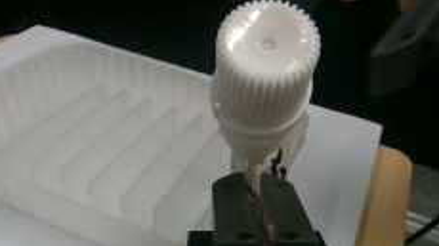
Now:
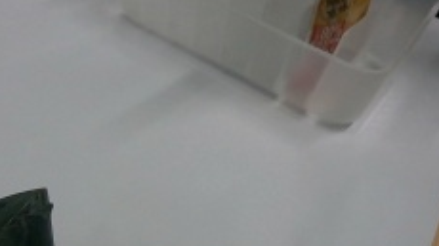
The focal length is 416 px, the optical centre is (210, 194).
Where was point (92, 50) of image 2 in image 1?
out of view
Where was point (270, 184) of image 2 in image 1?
out of view
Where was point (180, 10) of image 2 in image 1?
[46, 202]
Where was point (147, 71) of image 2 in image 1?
out of view
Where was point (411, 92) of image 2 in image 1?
hidden
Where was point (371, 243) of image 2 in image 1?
out of view
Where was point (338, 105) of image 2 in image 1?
out of view
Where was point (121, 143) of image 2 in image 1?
out of view
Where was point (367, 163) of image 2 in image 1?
out of view
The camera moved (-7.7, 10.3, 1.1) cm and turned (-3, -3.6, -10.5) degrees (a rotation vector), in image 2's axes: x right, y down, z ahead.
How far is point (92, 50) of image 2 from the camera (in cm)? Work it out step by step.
In image 1: out of view, so can't triangulate
Depth ≈ 30.3 cm
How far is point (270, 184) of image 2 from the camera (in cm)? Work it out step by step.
In image 1: out of view, so can't triangulate
Depth ≈ 24.4 cm
